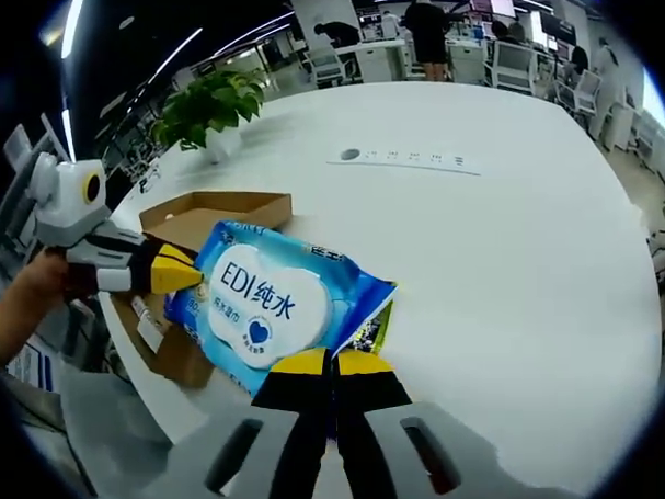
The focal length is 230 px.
Q1. Compute the depth of the potted plant seen at (203,104) in camera coordinates. Answer in cm.
A1. 46.8 cm

Q2. Is distance camera to the spot at pixel (435,132) smaller than 87 cm?
A2. yes

Q3. Compare the depth of the spot at pixel (466,248) and the spot at pixel (161,353). Which is farther?
A3. the spot at pixel (466,248)

Q4. Say the depth of the spot at pixel (178,297). Answer in cm.
A4. 17.8 cm

Q5. Give me the depth of the spot at pixel (217,287). Answer in cm.
A5. 16.5 cm

Q6. I'd like to know which is nearer the camera: the spot at pixel (253,183) or the spot at pixel (344,74).
A6. the spot at pixel (253,183)

